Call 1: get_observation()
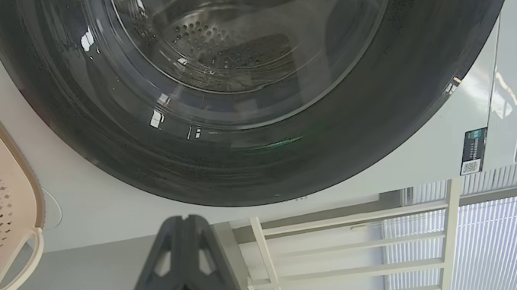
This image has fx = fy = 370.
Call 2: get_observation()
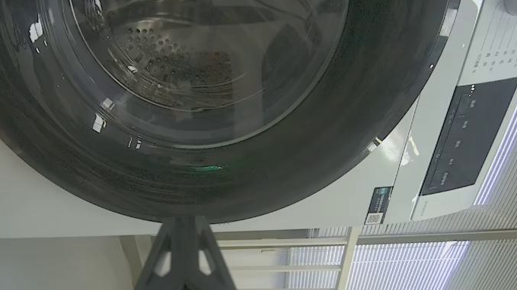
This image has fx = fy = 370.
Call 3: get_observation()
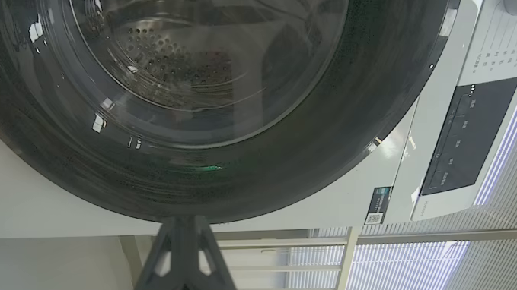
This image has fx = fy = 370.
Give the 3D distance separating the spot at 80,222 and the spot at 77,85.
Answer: 18 centimetres.
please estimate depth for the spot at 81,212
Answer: 45 centimetres.
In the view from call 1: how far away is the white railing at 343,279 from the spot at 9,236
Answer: 171 centimetres.
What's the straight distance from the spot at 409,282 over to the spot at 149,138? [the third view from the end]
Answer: 184 centimetres.
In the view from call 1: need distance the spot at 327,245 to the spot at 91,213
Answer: 147 centimetres.
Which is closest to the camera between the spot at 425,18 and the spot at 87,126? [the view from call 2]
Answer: The spot at 425,18.
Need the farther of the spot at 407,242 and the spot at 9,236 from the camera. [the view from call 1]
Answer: The spot at 407,242.
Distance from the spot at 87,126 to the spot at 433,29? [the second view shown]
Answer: 37 centimetres.
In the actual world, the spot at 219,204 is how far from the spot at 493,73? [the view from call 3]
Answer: 33 centimetres.
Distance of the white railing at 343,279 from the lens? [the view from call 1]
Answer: 188 centimetres.
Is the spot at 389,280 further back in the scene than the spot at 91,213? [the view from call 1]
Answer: Yes.
